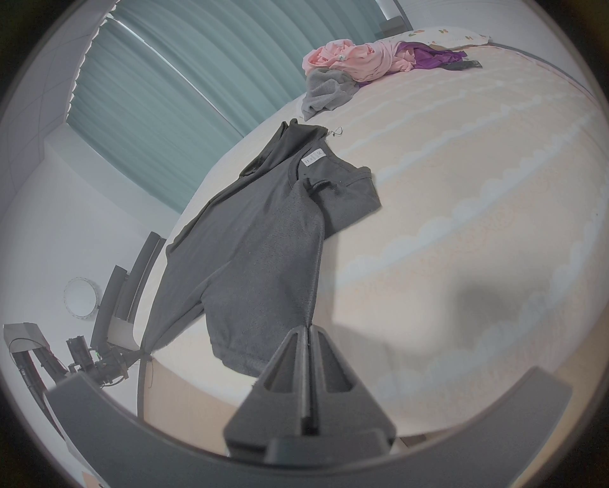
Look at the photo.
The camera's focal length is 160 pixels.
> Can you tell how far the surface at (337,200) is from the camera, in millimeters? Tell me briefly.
The camera sees the surface at (337,200) at a depth of 145 mm.
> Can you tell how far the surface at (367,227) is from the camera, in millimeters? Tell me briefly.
The camera sees the surface at (367,227) at a depth of 122 mm.
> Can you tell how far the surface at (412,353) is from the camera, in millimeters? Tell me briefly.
The camera sees the surface at (412,353) at a depth of 67 mm.
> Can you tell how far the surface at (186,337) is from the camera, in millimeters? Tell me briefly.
The camera sees the surface at (186,337) at a depth of 190 mm.
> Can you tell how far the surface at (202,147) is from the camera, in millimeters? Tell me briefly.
The camera sees the surface at (202,147) at a depth of 1443 mm.
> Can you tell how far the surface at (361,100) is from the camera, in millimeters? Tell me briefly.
The camera sees the surface at (361,100) at a depth of 264 mm.
